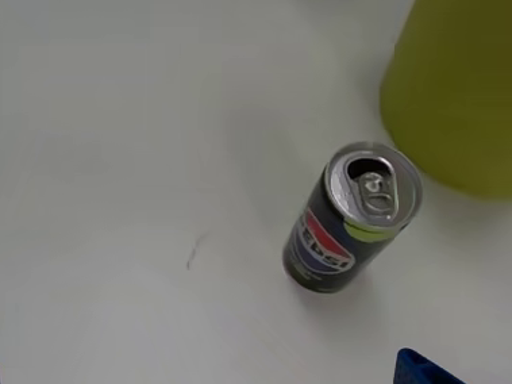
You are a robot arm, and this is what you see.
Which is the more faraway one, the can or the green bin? green bin
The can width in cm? 4.8
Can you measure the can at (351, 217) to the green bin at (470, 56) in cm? 13.5
